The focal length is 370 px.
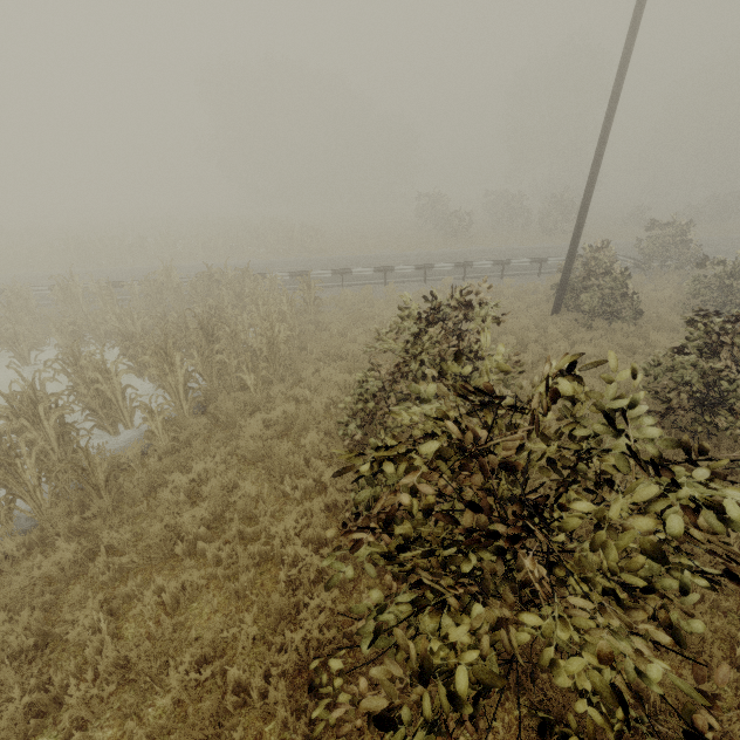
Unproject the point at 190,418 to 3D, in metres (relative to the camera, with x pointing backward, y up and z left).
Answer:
(-7.80, -1.01, 3.73)

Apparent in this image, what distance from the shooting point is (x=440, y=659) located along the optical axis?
2.19 meters

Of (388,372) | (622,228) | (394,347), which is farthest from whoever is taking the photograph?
(622,228)

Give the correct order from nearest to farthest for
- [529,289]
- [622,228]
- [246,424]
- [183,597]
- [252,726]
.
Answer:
[252,726]
[183,597]
[246,424]
[529,289]
[622,228]

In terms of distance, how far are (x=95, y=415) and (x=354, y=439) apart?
615 cm

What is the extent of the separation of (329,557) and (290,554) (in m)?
2.39

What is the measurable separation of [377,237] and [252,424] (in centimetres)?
2751

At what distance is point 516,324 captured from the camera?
1269 centimetres

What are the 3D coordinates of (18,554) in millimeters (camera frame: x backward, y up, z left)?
(-5398, -2646, 5049)

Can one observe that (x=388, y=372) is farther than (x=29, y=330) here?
No

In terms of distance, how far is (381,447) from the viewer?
2.66 metres

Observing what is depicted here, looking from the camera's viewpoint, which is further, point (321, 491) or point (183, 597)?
point (321, 491)

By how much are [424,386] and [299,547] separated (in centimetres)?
319

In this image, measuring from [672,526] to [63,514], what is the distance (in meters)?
7.55

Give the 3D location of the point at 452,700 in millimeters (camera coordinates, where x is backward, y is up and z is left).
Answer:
(-1910, -1683, -419)

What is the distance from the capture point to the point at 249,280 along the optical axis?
13.9 meters

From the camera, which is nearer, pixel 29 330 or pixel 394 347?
pixel 394 347

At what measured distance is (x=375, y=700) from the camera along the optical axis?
6.57ft

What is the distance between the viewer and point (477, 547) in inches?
101
